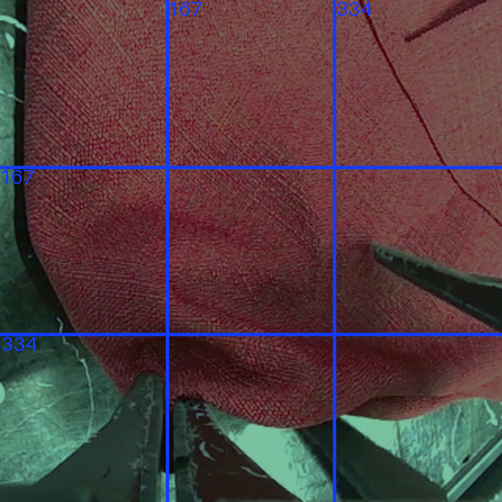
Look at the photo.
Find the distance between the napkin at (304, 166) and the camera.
It's 7.2 inches away.

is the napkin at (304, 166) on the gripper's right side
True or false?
true

